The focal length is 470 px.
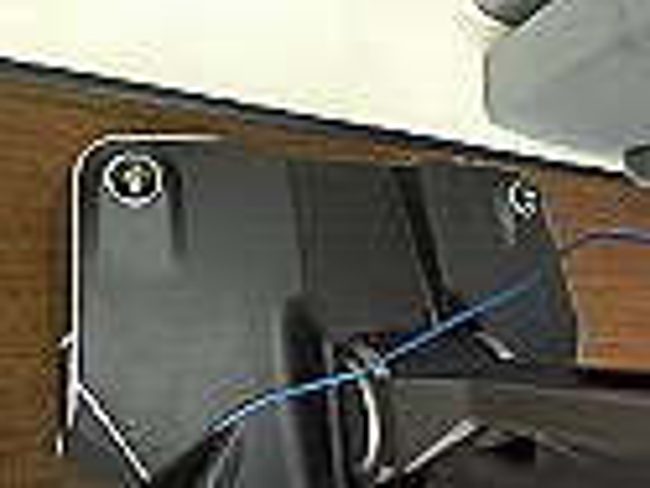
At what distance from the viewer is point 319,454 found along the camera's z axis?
43.6cm

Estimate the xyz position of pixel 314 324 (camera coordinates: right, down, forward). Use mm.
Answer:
(-11, 81, 472)

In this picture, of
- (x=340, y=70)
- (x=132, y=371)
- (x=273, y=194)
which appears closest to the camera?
(x=132, y=371)

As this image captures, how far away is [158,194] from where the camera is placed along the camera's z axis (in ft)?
1.545

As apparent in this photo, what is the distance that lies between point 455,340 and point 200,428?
267 mm

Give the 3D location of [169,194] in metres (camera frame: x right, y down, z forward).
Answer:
(-0.161, -0.051, 0.480)

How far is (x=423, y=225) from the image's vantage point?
2.056 ft

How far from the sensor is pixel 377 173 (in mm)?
667

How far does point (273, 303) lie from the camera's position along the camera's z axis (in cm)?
48.9

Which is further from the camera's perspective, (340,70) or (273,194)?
(340,70)

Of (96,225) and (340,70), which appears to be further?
(340,70)

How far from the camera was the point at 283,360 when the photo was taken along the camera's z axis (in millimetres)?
469

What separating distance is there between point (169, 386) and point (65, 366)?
10.0 cm

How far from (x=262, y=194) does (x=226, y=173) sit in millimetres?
46

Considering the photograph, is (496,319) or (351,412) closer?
(351,412)

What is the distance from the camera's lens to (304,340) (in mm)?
471

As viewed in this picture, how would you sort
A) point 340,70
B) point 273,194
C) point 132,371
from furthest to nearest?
point 340,70
point 273,194
point 132,371

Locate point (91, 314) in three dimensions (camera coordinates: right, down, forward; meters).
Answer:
(-0.213, 0.064, 0.420)

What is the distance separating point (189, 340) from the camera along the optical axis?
1.468 ft

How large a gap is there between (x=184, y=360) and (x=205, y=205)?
16.1cm

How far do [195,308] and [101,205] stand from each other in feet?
0.443

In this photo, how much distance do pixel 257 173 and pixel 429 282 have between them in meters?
0.261

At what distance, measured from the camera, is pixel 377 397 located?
1.344 ft
